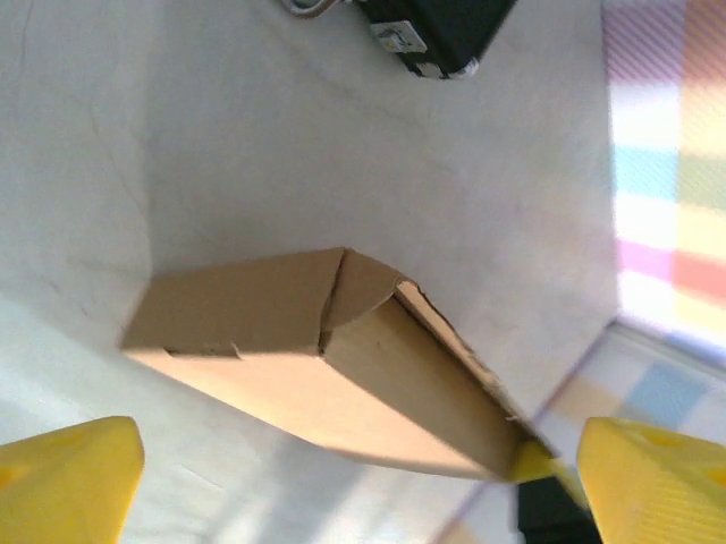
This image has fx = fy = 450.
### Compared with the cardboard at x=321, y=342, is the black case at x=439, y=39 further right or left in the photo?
Right

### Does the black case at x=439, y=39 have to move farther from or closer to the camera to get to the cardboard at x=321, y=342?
Closer

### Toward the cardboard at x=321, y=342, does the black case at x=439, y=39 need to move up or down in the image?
Down

